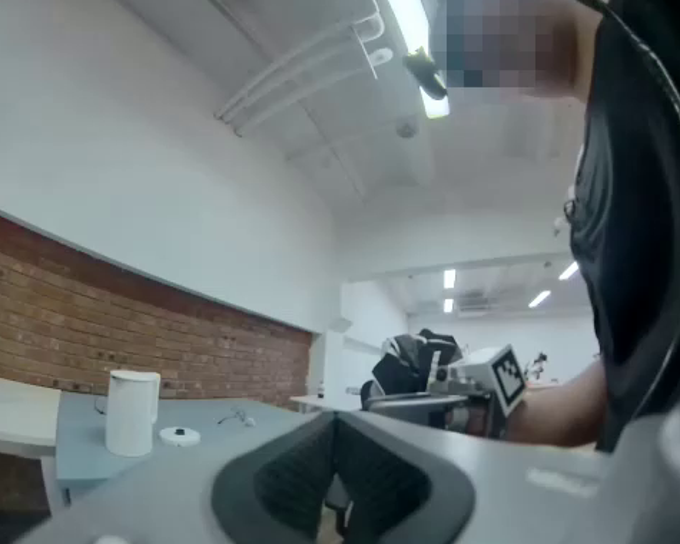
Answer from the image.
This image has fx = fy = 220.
The z-distance from the camera to pixel (172, 193) is 3.4 feet.
Between pixel (219, 395) and pixel (331, 279), the one lying at greater depth is pixel (331, 279).
The depth of pixel (289, 395) is 6.0 feet.
The distance from pixel (352, 424) to pixel (414, 309) is 21.9 feet.
The actual distance between pixel (172, 193) and pixel (219, 395) is close to 4.4 feet.
Comparing pixel (314, 361) with pixel (414, 309), the object at greater depth is pixel (414, 309).
